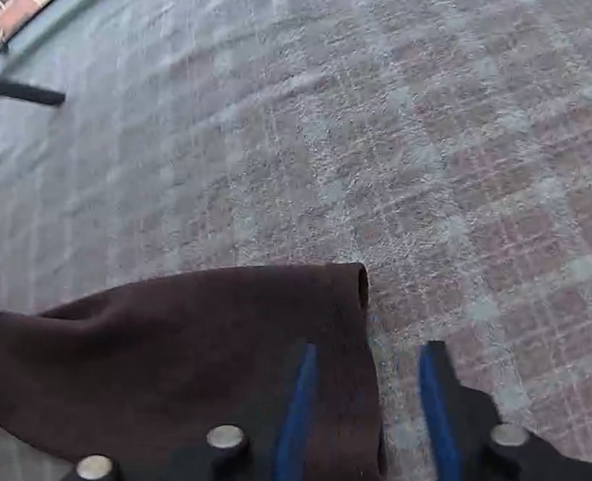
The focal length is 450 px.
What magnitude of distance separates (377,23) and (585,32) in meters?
0.124

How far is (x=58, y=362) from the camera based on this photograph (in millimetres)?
247

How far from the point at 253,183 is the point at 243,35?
118 mm

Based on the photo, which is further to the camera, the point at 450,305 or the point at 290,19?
the point at 290,19

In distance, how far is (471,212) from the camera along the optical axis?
7.27 inches

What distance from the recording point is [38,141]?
0.363m

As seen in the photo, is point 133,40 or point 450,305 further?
point 133,40

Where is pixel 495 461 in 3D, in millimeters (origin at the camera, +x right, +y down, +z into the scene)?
(37, 43, 71)

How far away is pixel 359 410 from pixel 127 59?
0.327 metres

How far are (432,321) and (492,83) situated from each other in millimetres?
124

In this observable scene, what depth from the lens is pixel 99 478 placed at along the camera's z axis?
73mm

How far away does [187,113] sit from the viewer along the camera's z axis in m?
0.282

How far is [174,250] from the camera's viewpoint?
250 millimetres

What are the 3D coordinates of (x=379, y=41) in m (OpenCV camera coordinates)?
(0.045, -0.116, 0.236)

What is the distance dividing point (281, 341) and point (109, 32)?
1.154 feet

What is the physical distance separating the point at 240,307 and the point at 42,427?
173mm

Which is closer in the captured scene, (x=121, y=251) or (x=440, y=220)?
(x=440, y=220)

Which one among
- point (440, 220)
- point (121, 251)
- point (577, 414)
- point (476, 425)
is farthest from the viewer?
point (121, 251)

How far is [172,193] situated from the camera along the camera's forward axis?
0.866 ft

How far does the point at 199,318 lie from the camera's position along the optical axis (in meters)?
0.215

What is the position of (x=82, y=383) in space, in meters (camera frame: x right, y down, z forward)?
(-0.132, 0.085, 0.238)

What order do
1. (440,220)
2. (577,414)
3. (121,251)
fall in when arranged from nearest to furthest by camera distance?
(577,414) < (440,220) < (121,251)

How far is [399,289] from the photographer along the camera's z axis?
18.8 cm
